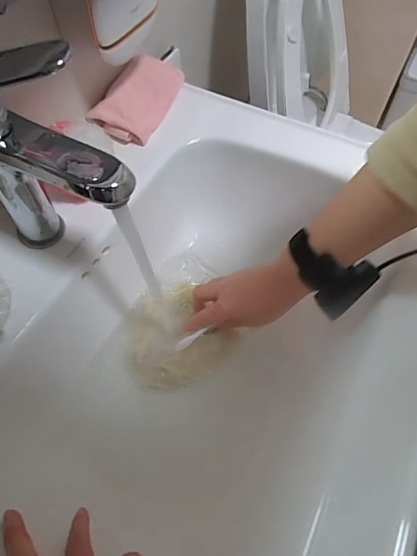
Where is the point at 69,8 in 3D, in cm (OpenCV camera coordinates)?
(-13.6, -26.2, 37.9)

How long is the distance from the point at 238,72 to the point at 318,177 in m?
0.578

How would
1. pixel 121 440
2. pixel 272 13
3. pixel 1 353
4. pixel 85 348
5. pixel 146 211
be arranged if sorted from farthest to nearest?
pixel 272 13 → pixel 146 211 → pixel 85 348 → pixel 121 440 → pixel 1 353

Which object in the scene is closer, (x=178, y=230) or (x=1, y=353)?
(x=1, y=353)

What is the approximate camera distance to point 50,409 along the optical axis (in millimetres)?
399

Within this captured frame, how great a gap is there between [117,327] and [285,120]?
34.5 cm

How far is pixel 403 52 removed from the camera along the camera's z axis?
3.494ft

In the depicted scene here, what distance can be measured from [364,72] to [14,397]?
3.896 ft

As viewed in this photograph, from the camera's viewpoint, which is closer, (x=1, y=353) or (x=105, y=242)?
(x=1, y=353)

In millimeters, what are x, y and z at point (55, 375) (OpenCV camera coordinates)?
(-165, 105, 420)

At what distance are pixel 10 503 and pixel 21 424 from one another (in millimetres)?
72

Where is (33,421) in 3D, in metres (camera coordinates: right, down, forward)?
(-0.172, 0.141, 0.382)

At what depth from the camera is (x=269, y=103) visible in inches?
30.57

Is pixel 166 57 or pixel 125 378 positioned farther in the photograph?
pixel 166 57

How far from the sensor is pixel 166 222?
20.68 inches

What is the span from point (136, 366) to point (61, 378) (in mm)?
85

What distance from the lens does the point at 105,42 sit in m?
0.405

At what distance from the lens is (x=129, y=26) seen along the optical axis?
41.7 cm

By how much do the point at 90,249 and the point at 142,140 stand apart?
0.164m

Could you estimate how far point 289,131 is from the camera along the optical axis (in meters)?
0.504

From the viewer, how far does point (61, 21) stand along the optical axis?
0.386 meters

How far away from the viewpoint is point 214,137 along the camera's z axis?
0.505m

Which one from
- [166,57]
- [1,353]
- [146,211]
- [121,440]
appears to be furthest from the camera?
[166,57]
